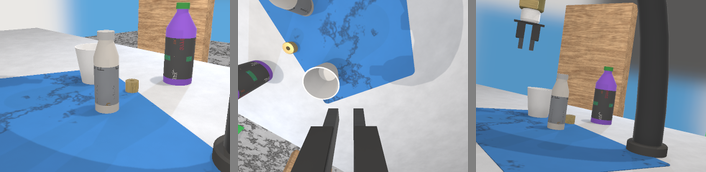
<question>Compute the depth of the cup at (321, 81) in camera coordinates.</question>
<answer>approximately 12.5 inches</answer>
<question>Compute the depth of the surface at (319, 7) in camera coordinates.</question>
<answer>approximately 9.7 inches</answer>
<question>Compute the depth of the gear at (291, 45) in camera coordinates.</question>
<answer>approximately 10.3 inches</answer>
